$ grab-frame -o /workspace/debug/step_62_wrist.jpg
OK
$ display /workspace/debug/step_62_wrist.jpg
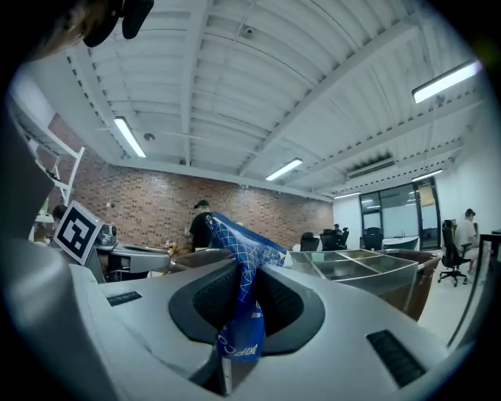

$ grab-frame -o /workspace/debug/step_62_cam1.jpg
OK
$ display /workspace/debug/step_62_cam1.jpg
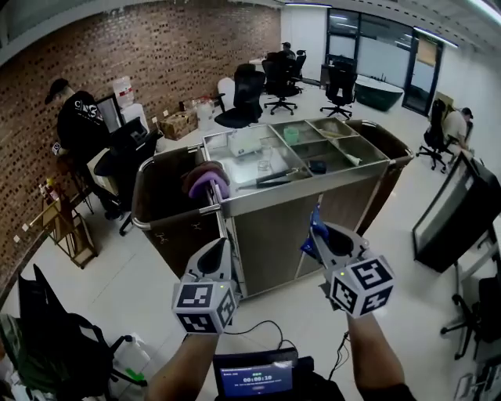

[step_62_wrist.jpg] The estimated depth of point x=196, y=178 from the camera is three hundred eighty-six centimetres.
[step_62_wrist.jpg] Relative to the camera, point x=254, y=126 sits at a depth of two hundred thirty-four centimetres.
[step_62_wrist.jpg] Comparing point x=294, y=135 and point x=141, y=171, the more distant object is point x=141, y=171.
